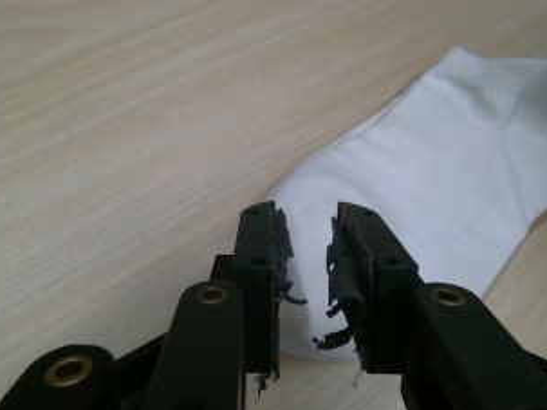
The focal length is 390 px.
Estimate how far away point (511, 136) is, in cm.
19.7
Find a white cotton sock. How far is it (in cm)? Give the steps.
Position in the image: (464, 158)
Endpoints: (368, 120), (491, 283)
Size in pixels = sqrt((491 - 368)**2 + (283 - 120)**2) = 204 px
Physical size ~ 8.9 cm
Distance = focal length * physical size / size in pixels = 390 * 8.9 / 204 = 17.0 cm
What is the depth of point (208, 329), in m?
0.062
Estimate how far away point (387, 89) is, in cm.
20.1
